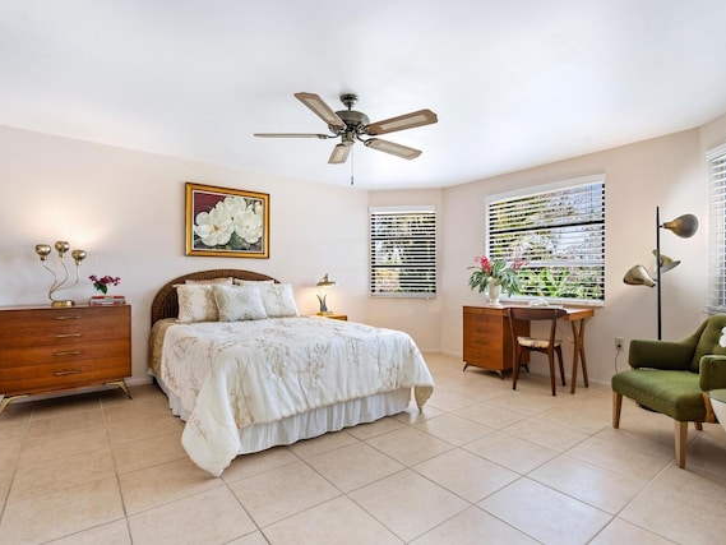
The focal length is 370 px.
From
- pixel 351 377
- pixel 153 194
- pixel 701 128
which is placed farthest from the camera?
pixel 153 194

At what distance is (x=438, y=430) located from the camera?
2.76 meters

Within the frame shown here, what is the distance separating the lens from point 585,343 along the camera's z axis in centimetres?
402

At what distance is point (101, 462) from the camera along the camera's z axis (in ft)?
7.56

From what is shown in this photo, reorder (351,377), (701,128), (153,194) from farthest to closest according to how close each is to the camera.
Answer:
(153,194)
(701,128)
(351,377)

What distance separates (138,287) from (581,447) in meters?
4.18

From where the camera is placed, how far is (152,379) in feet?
13.1

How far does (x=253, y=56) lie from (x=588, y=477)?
10.2ft

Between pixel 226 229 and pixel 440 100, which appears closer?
pixel 440 100

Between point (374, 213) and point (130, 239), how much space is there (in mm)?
3178

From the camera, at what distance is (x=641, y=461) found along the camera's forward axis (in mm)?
2270

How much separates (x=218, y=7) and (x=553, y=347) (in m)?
3.70

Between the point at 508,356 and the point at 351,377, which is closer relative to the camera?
the point at 351,377

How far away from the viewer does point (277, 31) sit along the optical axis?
6.63ft

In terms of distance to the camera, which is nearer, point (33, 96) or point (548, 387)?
point (33, 96)

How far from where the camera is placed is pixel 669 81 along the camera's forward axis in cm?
250

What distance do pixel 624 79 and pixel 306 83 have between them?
6.97 ft

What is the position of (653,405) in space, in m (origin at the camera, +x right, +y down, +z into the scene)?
(1.85, 0.84, 2.36)

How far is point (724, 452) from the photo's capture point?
2.38 m

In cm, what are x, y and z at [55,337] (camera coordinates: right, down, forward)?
(-254, 54, 313)

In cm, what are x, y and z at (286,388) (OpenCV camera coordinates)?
(-50, 76, 246)

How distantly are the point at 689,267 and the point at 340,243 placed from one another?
3899 mm

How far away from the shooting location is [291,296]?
433cm
